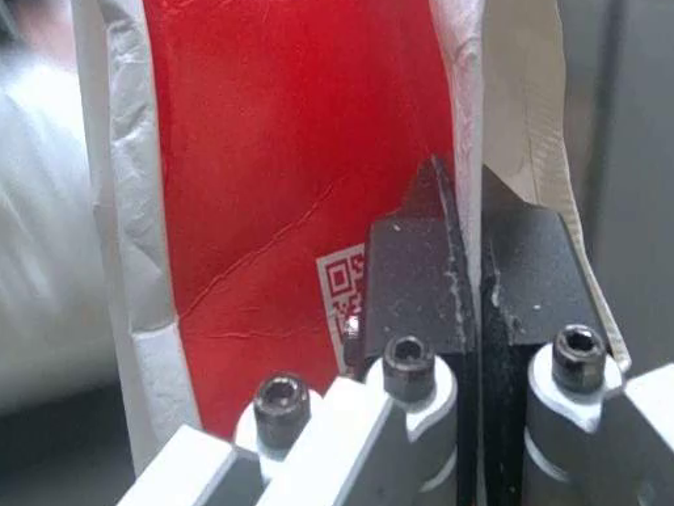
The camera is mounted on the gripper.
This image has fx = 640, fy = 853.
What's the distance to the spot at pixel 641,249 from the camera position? 123.4 cm.
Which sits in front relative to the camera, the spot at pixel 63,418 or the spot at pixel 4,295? I'd say the spot at pixel 4,295.
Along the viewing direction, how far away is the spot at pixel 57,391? 78.7 cm, roughly.
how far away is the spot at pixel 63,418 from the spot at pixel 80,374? Just about 4.8 cm.
